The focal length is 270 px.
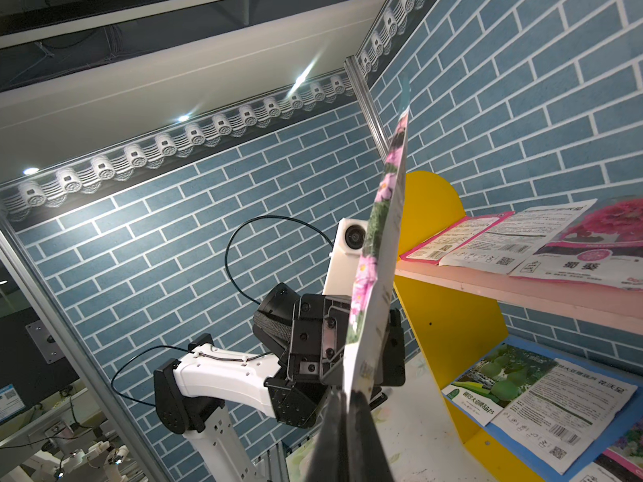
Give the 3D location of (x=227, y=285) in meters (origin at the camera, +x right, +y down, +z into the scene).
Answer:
(-0.272, 0.124, 0.817)

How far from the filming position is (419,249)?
0.487 m

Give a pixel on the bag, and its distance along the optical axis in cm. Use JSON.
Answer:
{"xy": [381, 250], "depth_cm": 9.8}

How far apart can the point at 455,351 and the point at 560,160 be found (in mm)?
399

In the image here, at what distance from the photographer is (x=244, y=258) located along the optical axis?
0.829 m

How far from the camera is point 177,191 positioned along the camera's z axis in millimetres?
784

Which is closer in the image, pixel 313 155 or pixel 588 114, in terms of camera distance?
pixel 588 114

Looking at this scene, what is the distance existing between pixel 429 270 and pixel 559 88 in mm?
383

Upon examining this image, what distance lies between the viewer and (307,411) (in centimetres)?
33.4

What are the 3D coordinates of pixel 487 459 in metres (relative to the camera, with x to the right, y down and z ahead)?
(0.325, 0.400, 0.494)

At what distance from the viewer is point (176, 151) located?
0.782 meters

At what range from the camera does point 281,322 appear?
330 millimetres

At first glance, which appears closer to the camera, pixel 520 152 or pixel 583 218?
pixel 583 218

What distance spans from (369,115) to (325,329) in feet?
2.783

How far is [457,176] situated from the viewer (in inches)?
28.54

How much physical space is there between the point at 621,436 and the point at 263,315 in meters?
0.481

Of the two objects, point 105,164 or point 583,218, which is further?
point 105,164

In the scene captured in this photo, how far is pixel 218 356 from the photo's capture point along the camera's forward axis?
1.420 feet
